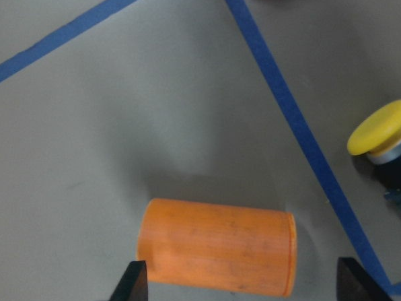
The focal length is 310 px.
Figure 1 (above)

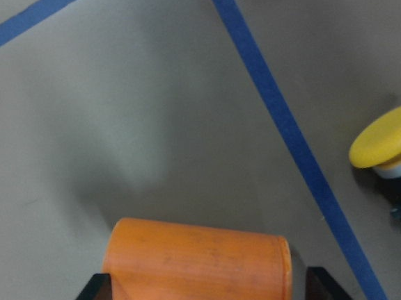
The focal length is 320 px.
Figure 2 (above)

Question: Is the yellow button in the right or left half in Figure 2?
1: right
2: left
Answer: 1: right

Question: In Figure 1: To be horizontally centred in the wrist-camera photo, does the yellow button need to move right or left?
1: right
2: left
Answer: 2: left

